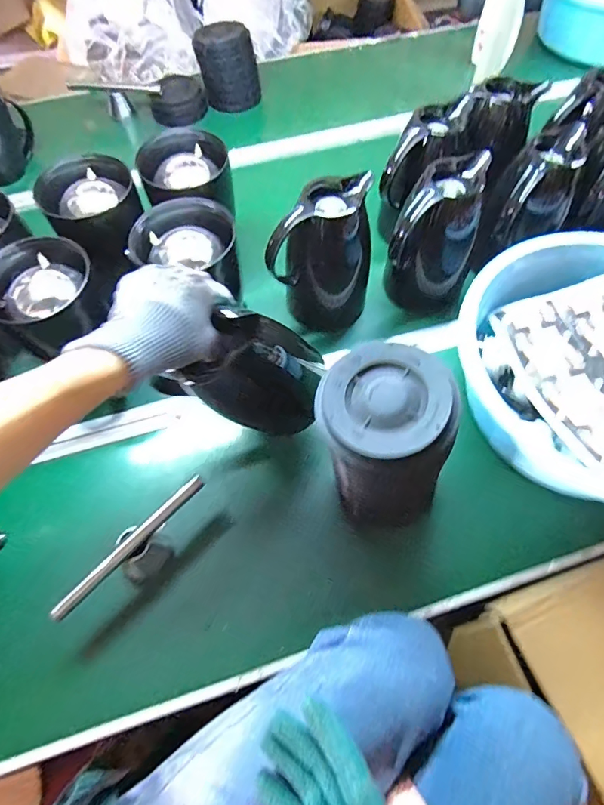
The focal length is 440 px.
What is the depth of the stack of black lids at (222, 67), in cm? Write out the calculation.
Edge pixels: (216, 22), (240, 113)
True size: about 20.7 cm
Size in pixels = sqrt((240 - 216)^2 + (113 - 22)^2) = 94 px
Distance from the camera = focal length * true size / size in pixels = 440 * 20.7 / 94 = 96.9 cm
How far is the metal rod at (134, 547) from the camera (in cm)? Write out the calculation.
Edge pixels: (50, 616), (204, 481)
True size: about 22.9 cm
Size in pixels = sqrt((204 - 50)^2 + (616 - 481)^2) = 205 px
Distance from the camera = focal length * true size / size in pixels = 440 * 22.9 / 205 = 49.2 cm
